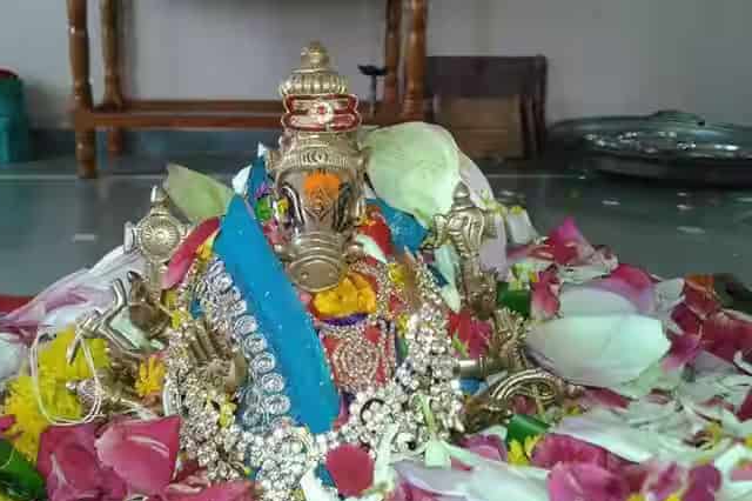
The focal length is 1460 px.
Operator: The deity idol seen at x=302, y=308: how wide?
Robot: approx. 23.8 cm
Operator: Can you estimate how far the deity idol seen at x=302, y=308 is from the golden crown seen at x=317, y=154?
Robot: approx. 8.1 cm
